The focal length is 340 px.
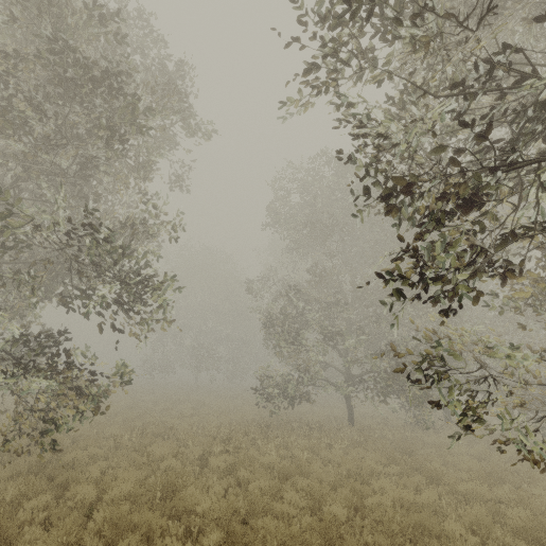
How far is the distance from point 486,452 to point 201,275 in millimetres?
32048

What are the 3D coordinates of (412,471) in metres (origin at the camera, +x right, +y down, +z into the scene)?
(4.20, 5.98, 10.26)

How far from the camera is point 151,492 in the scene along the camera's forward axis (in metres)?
7.66

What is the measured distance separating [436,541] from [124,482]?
645 cm

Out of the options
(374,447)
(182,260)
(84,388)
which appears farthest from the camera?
(182,260)

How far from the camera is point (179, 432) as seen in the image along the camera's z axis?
13697mm

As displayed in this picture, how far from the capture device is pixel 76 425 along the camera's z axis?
14071mm

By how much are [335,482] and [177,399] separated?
59.7 feet

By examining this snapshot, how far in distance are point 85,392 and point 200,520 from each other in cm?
437

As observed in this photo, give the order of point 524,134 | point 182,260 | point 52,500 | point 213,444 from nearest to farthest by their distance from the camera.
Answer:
1. point 524,134
2. point 52,500
3. point 213,444
4. point 182,260

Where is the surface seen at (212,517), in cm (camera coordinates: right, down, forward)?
(-118, 476, 651)

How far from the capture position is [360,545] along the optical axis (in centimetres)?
573

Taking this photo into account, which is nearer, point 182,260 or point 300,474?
point 300,474

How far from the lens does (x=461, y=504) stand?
25.7ft

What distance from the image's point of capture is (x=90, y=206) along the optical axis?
5298 millimetres

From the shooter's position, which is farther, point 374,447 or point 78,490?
point 374,447

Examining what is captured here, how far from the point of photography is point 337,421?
1777 cm

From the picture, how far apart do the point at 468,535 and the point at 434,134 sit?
293 inches

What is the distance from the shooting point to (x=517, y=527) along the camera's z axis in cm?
648

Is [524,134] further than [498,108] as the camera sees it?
Yes

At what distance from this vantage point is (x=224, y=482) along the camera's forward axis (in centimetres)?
841
